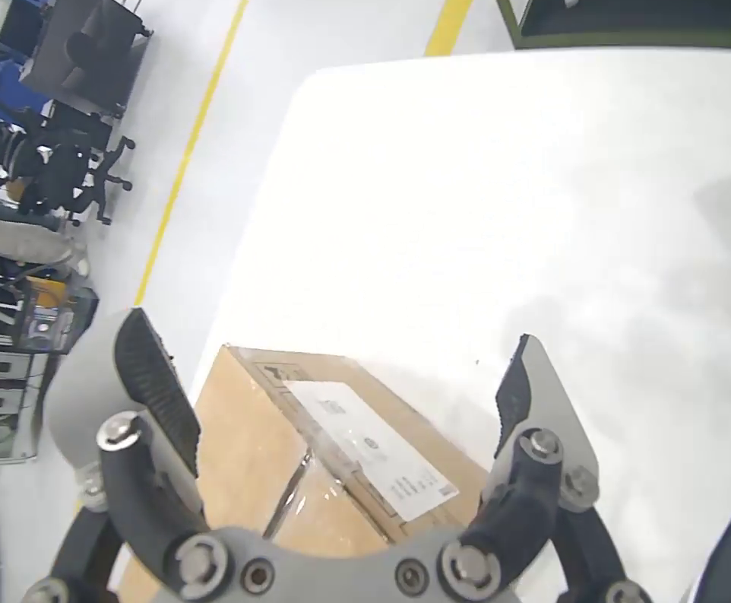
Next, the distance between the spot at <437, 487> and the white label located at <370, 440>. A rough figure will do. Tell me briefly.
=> About 0.05 meters.
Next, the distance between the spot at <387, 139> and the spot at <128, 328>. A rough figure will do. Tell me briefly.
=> About 0.39 meters.
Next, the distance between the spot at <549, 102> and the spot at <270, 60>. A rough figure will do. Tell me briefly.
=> About 1.76 meters.
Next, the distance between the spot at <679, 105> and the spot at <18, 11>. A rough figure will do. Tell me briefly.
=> About 3.71 meters.
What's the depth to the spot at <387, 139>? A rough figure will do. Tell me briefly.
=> Roughly 0.42 meters from the viewpoint.
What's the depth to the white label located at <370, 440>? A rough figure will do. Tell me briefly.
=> That's 0.25 meters.
